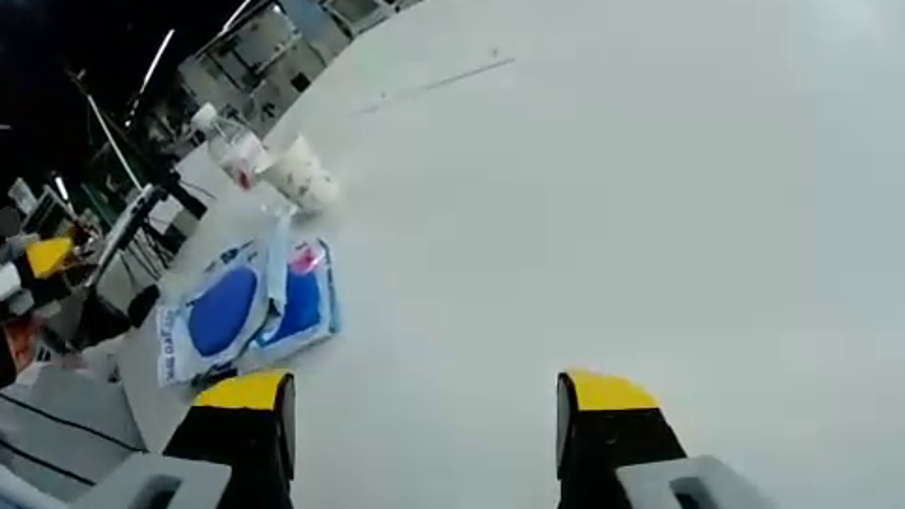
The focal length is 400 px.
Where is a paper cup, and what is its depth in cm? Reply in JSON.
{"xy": [298, 174], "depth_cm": 40.9}
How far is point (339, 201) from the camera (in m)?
0.432
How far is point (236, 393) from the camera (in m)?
0.086
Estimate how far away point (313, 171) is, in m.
0.419
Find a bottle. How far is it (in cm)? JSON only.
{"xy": [236, 150], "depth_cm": 42.8}
